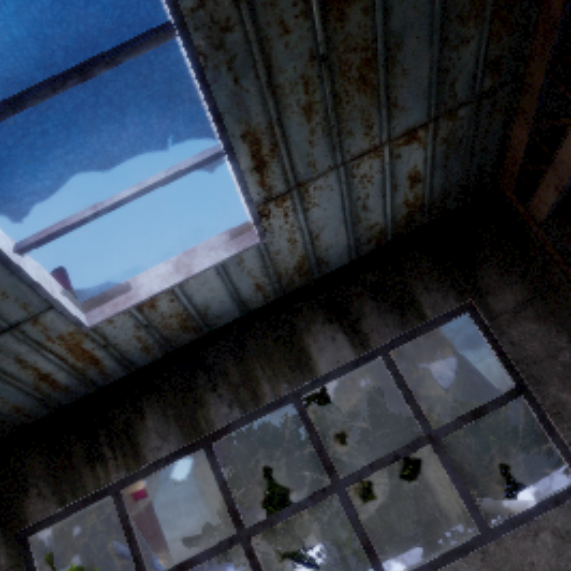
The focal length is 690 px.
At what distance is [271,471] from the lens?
24.6 metres

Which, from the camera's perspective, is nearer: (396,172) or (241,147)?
(241,147)

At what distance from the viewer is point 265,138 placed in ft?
17.9

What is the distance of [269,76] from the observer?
15.8 ft

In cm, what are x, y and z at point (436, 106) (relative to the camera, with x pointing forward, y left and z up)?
(622, -137, 166)

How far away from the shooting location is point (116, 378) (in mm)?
8135

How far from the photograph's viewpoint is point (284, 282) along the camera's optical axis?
313 inches

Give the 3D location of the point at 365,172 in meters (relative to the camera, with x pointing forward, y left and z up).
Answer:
(6.67, -0.77, 1.13)

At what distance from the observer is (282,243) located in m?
7.14

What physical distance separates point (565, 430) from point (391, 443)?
18826 millimetres

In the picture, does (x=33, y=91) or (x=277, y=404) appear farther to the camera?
(x=277, y=404)

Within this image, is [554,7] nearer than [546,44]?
Yes

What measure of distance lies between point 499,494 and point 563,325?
72.5ft

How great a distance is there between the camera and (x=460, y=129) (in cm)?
679

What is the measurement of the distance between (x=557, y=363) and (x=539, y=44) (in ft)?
11.4

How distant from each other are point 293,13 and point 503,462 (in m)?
28.2

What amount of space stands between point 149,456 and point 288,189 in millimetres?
3492

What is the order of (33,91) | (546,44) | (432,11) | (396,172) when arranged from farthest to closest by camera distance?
(396,172)
(546,44)
(432,11)
(33,91)

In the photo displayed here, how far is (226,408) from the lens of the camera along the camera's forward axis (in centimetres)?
794

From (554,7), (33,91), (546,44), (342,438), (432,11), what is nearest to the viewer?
(33,91)

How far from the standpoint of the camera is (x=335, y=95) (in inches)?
212

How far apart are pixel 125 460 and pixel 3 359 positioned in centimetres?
199

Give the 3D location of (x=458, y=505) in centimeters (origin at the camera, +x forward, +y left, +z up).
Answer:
(2808, -626, -783)
